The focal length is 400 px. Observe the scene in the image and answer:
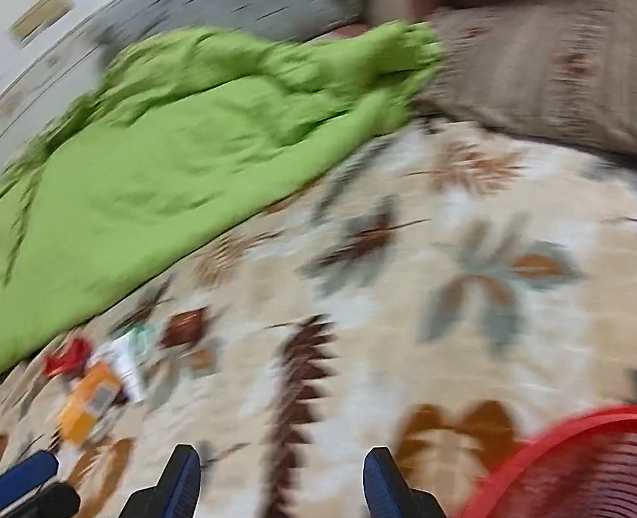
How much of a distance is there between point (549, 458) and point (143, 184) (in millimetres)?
767

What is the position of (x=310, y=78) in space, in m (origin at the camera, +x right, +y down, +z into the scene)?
(-0.007, -0.337, 0.689)

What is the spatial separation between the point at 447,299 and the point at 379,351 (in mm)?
73

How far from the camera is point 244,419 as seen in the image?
1.037 feet

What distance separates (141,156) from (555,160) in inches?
28.35

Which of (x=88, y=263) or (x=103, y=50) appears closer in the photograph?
(x=88, y=263)

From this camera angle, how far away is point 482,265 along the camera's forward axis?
13.25 inches

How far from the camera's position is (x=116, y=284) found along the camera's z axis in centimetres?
66.8

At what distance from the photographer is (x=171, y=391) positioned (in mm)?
404

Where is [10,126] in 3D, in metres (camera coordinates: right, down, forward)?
(-0.827, -0.434, 0.841)

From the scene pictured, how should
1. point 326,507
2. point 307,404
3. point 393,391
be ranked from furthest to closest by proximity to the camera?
point 307,404 > point 393,391 > point 326,507

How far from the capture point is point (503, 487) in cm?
18.2

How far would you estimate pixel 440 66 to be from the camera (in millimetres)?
627

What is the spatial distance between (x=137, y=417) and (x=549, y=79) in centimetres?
66.4

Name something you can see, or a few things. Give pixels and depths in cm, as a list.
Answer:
- orange packet (89, 403): 38.3 cm
- white wrapper (128, 367): 43.4 cm

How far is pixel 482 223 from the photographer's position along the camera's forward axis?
38.2cm

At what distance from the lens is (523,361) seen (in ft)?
0.822

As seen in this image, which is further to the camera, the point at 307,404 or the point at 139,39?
the point at 139,39
